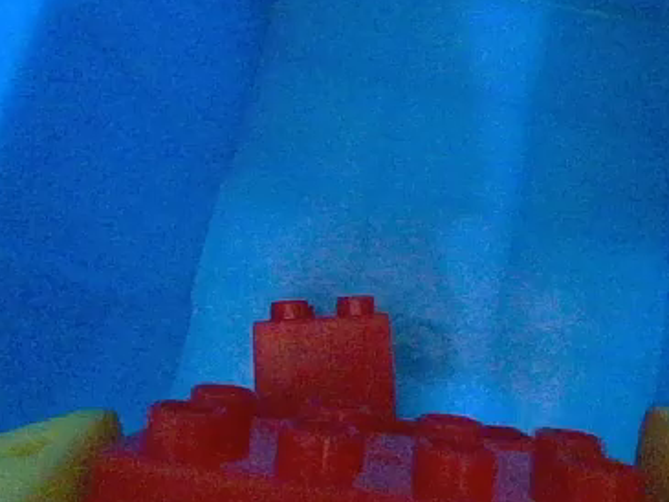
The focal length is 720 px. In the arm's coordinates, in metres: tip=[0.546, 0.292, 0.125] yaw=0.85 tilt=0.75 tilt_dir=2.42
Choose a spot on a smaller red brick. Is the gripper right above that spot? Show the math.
Smaller red brick: pixel (325, 361)
Going straight down, the gripper lands at: (379, 445)
Gap right in the picture ~ -0.012 m
Gap up in the picture ~ 0.014 m
Picture right, in the arm's axes = (cos(yaw), sin(yaw)) = (cos(0.85), sin(0.85)) = (0.660, 0.751)
Picture up, in the arm's axes = (-sin(yaw), cos(yaw)) = (-0.751, 0.660)
Move = gap right * picture right + gap up * picture up = -0.012 * (0.660, 0.751) + 0.014 * (-0.751, 0.660) = (-0.018, 0.000) m
Target = tip + move = (0.546, 0.292) + (-0.018, 0.000) = (0.528, 0.292) m
Distance to move = sqrt((-0.018)**2 + 0.000**2) = 0.018 m
Lined up (within 0.02 m)? 0.018 < 0.02, so yes
